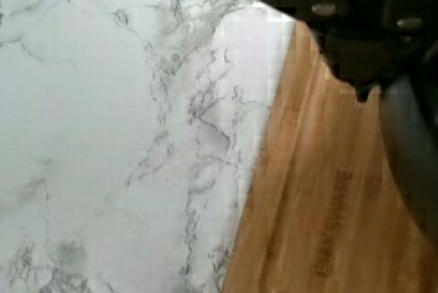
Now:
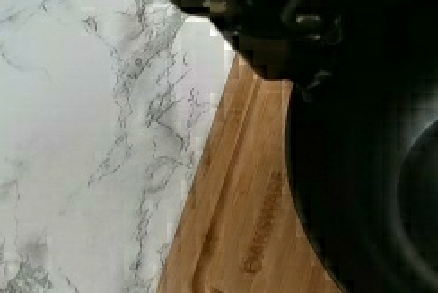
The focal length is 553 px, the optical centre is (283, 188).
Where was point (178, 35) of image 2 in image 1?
[217, 31]
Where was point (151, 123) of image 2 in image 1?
[193, 120]
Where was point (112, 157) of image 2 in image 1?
[152, 155]
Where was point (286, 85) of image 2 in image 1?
[345, 82]
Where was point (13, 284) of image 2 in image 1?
[46, 292]
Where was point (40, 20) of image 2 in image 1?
[63, 11]
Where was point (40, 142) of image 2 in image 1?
[70, 139]
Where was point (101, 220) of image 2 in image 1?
[143, 222]
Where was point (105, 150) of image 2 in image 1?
[143, 148]
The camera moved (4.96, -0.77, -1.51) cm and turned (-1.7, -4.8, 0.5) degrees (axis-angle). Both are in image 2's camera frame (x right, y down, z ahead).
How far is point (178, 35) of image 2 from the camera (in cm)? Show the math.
In image 1: (217, 31)
Lens distortion: small
Corrected for the turn = (217, 31) rotated by (1.7, 4.8, -0.5) degrees = (262, 15)
Disparity in x = 262 - 178 = 84 px
Pixels from centre = 262 - 283 = -21 px
Depth = (focal length * move right - pixels from centre * move ahead) / disparity = (553 * 4.96 - (-21) * (-1.51)) / 84 = (2742.88 - 31.71) / 84 = 2711.17 / 84 = 32.3 cm
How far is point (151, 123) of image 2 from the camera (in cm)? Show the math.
In image 1: (193, 120)
Lens distortion: small
Corrected for the turn = (193, 120) rotated by (1.7, 4.8, -0.5) degrees = (239, 105)
Disparity in x = 239 - 151 = 88 px
Pixels from centre = 239 - 283 = -44 px
Depth = (focal length * move right - pixels from centre * move ahead) / disparity = (553 * 4.96 - (-44) * (-1.51)) / 88 = (2742.88 - 66.44) / 88 = 2676.44 / 88 = 30.4 cm
